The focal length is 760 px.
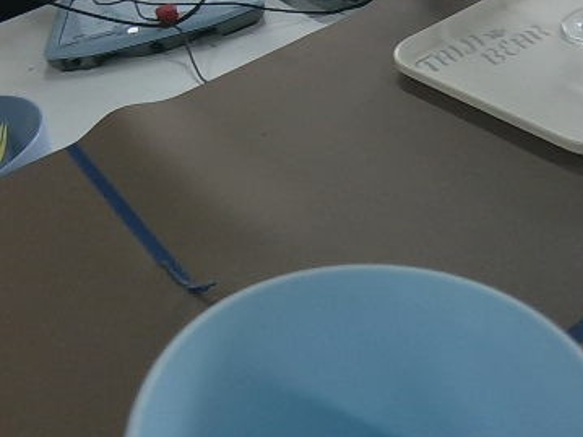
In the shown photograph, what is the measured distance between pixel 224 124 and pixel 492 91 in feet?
0.67

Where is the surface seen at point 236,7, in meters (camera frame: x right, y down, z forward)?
(-0.070, -0.270, 0.960)

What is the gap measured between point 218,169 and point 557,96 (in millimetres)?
243

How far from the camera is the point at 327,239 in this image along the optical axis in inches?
17.88

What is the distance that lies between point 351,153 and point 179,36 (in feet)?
1.65

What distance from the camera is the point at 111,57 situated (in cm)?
96.8

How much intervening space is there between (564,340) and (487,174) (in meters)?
0.32

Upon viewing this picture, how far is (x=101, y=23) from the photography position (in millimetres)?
1012

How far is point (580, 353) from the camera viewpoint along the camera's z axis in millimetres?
155

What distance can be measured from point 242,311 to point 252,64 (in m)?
0.51

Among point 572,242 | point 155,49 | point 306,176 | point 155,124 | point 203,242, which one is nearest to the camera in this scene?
point 572,242

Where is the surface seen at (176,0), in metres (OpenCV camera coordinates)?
(-0.155, -0.293, 1.013)

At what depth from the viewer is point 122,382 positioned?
399 mm

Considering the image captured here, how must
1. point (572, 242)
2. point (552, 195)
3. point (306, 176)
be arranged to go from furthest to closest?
point (306, 176)
point (552, 195)
point (572, 242)

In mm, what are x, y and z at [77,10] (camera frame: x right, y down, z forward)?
(-300, -292, 1061)

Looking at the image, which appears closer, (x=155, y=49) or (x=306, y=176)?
(x=306, y=176)

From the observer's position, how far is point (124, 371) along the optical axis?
405mm

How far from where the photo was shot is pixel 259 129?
22.40 inches

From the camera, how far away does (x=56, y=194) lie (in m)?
0.56

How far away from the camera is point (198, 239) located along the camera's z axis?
480 mm

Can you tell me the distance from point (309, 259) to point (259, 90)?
21.9 cm

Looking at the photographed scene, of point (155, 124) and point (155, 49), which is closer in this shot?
point (155, 124)

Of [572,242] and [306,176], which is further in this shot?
[306,176]
